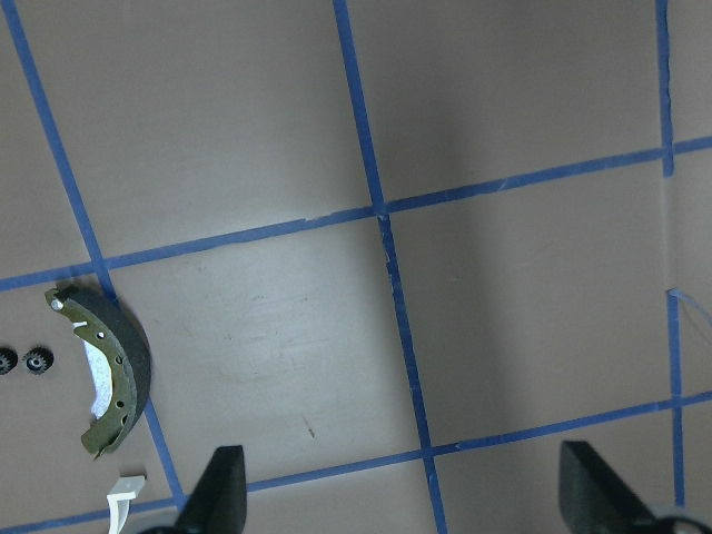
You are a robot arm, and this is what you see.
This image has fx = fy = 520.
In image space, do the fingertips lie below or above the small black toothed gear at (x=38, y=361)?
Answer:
below
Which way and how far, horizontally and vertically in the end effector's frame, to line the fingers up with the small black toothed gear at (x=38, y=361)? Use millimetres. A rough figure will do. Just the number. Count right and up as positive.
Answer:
(-293, -55)
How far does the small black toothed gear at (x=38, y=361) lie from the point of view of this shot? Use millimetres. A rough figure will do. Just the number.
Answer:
447
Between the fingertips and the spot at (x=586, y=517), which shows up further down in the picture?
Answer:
the spot at (x=586, y=517)
